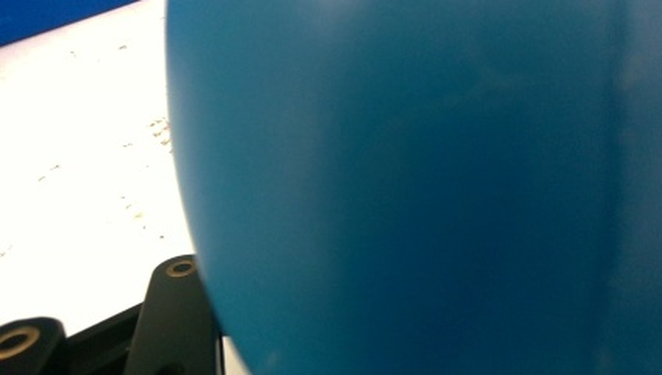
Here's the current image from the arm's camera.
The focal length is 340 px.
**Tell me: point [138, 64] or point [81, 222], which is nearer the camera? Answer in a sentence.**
Between point [138, 64] and point [81, 222], the lens is nearest to point [81, 222].

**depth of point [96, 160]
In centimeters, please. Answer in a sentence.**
The camera is separated from point [96, 160] by 23cm.

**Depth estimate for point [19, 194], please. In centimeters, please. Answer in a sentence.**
The distance between the lens and point [19, 194] is 21cm.

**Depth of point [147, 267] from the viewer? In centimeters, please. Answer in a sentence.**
The camera's distance to point [147, 267] comes out to 18cm.

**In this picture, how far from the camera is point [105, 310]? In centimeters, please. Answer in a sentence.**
Point [105, 310] appears at a camera distance of 17cm.

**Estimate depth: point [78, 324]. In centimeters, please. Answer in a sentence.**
From the viewpoint of this photo, point [78, 324] is 16cm away.

